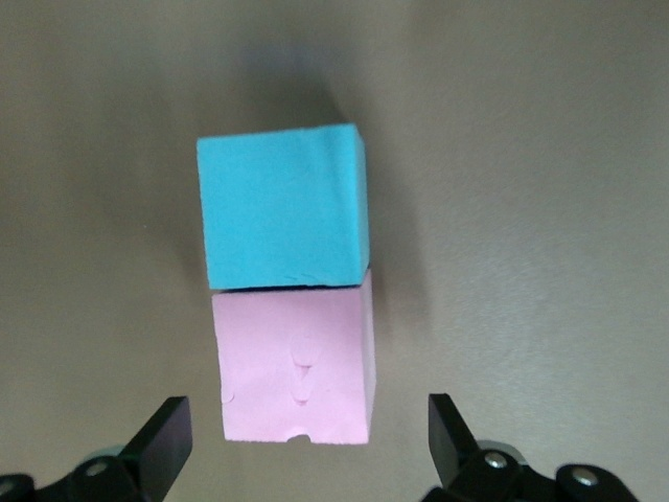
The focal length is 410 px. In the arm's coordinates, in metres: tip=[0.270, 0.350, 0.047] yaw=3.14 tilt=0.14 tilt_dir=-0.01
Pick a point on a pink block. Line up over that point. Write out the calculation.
Pink block: pixel (296, 347)
Where the gripper would land: (310, 399)
Error right in the picture ~ -0.004 m
Error up in the picture ~ 0.023 m
Picture right, in the arm's axes = (cos(yaw), sin(yaw)) = (cos(3.14), sin(3.14)) = (-1.000, 0.002)
Picture up, in the arm's axes = (-sin(yaw), cos(yaw)) = (-0.002, -1.000)
Move = error right * picture right + error up * picture up = -0.004 * (-1.000, 0.002) + 0.023 * (-0.002, -1.000) = (0.004, -0.023) m
Target = tip + move = (0.270, 0.350) + (0.004, -0.023) = (0.274, 0.327) m
Length of the move = sqrt(0.004**2 + (-0.023)**2) = 0.023 m
Lined up before the move (within 0.02 m)? 0.023 >= 0.02, so no
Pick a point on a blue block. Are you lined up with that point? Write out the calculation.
Blue block: pixel (284, 192)
Where the gripper would land: (310, 399)
Error right in the picture ~ -0.006 m
Error up in the picture ~ 0.083 m
Picture right, in the arm's axes = (cos(yaw), sin(yaw)) = (cos(3.14), sin(3.14)) = (-1.000, 0.002)
Picture up, in the arm's axes = (-sin(yaw), cos(yaw)) = (-0.002, -1.000)
Move = error right * picture right + error up * picture up = -0.006 * (-1.000, 0.002) + 0.083 * (-0.002, -1.000) = (0.006, -0.083) m
Target = tip + move = (0.270, 0.350) + (0.006, -0.083) = (0.276, 0.267) m
Length of the move = sqrt(0.006**2 + (-0.083)**2) = 0.083 m
Lined up (within 0.02 m)? 0.083 >= 0.02, so no
